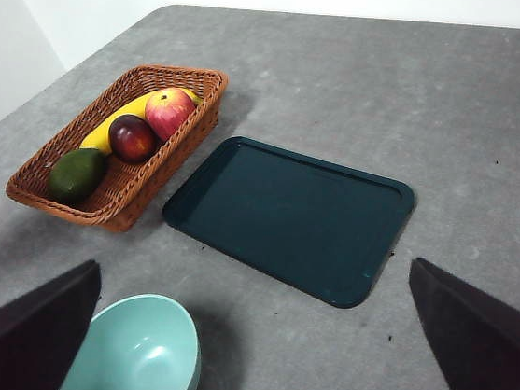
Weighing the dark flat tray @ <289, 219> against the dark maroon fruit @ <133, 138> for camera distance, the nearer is the dark flat tray.
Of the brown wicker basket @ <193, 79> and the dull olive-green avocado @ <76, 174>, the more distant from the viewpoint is the brown wicker basket.
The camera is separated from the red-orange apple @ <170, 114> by 0.578 m.
